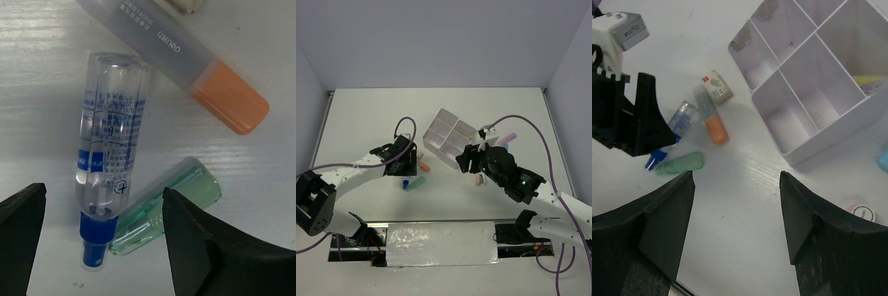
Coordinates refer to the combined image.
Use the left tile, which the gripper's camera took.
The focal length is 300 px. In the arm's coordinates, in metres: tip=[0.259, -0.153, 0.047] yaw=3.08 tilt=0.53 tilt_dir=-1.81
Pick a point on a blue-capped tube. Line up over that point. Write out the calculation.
Blue-capped tube: at (110, 142)
Going straight down, the gripper lands at: (101, 184)
Offset right in the picture ≈ 0.006 m
Offset up in the picture ≈ 0.023 m
Picture right, in the arm's axes = (cos(yaw), sin(yaw)) = (cos(3.08), sin(3.08)) = (-0.998, 0.062)
Picture up, in the arm's axes = (-sin(yaw), cos(yaw)) = (-0.062, -0.998)
Move = offset right * picture right + offset up * picture up = 0.006 * (-0.998, 0.062) + 0.023 * (-0.062, -0.998) = (-0.007, -0.023) m
Goal = tip + move = (0.259, -0.153) + (-0.007, -0.023) = (0.252, -0.176) m
Length of the move = sqrt((-0.007)^2 + (-0.023)^2) = 0.024 m
Lined up before the move (within 0.02 m)? 0.024 >= 0.02, so no
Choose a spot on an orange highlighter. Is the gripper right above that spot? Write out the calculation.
Orange highlighter: at (189, 60)
Going straight down, the gripper lands at: (101, 184)
Offset right in the picture ≈ 0.046 m
Offset up in the picture ≈ 0.063 m
Picture right, in the arm's axes = (cos(yaw), sin(yaw)) = (cos(3.08), sin(3.08)) = (-0.998, 0.062)
Picture up, in the arm's axes = (-sin(yaw), cos(yaw)) = (-0.062, -0.998)
Move = offset right * picture right + offset up * picture up = 0.046 * (-0.998, 0.062) + 0.063 * (-0.062, -0.998) = (-0.050, -0.060) m
Goal = tip + move = (0.259, -0.153) + (-0.050, -0.060) = (0.209, -0.213) m
Length of the move = sqrt((-0.050)^2 + (-0.060)^2) = 0.078 m
Lined up (within 0.02 m)? 0.078 >= 0.02, so no
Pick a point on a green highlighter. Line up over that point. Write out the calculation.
Green highlighter: at (145, 222)
Going straight down, the gripper lands at: (101, 184)
Offset right in the picture ≈ 0.030 m
Offset up in the picture ≈ -0.037 m
Picture right, in the arm's axes = (cos(yaw), sin(yaw)) = (cos(3.08), sin(3.08)) = (-0.998, 0.062)
Picture up, in the arm's axes = (-sin(yaw), cos(yaw)) = (-0.062, -0.998)
Move = offset right * picture right + offset up * picture up = 0.030 * (-0.998, 0.062) + (-0.037) * (-0.062, -0.998) = (-0.028, 0.039) m
Goal = tip + move = (0.259, -0.153) + (-0.028, 0.039) = (0.231, -0.114) m
Length of the move = sqrt((-0.028)^2 + 0.039^2) = 0.048 m
Lined up before the move (within 0.02 m)? 0.048 >= 0.02, so no
